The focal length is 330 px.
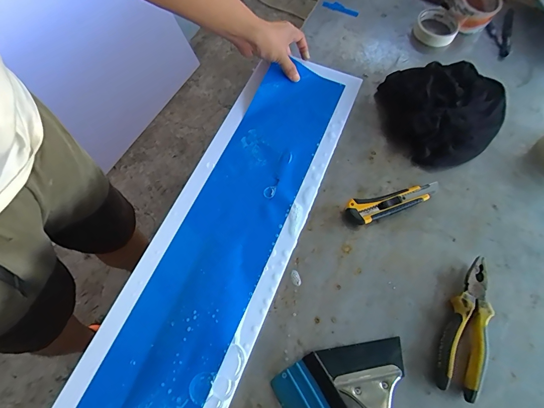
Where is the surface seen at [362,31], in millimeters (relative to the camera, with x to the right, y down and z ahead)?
(191, -364, 705)

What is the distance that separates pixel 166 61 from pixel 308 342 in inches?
57.04

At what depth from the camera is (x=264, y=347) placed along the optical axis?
1.487ft

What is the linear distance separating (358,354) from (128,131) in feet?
4.45

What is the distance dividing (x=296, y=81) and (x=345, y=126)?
5.08 inches

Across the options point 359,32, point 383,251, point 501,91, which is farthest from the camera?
point 359,32

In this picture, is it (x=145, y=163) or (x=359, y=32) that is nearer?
(x=359, y=32)

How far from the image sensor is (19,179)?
441 millimetres

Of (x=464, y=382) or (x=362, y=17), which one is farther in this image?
(x=362, y=17)

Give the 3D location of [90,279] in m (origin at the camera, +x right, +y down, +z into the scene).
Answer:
(-0.662, 0.276, 1.215)

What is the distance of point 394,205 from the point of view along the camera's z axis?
20.68 inches

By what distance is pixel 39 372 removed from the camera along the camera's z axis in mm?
1084

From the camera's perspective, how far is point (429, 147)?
0.58 meters

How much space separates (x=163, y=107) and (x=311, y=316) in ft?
4.32

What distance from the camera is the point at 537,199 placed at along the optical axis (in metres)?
0.56

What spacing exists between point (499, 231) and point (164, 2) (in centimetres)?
60.0

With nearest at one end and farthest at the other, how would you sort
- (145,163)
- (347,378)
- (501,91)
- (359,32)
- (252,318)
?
(347,378) → (252,318) → (501,91) → (359,32) → (145,163)

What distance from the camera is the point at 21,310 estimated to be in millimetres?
556

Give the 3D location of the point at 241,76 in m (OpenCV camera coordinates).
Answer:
(-0.162, -0.666, 1.743)

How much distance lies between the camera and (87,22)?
1.42 m

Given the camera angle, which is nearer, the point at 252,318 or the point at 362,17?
the point at 252,318

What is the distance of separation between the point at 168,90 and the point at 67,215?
1.08 meters

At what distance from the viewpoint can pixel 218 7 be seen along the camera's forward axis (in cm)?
47.1
